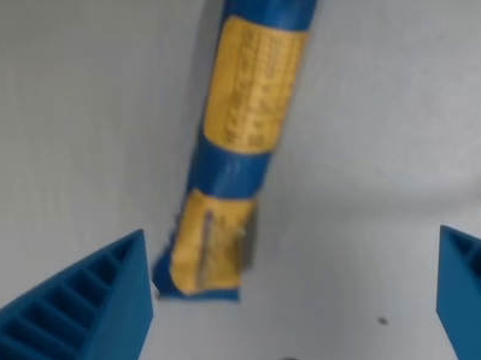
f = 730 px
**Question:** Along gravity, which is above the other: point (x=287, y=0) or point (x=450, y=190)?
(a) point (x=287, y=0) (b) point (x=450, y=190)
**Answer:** (a)

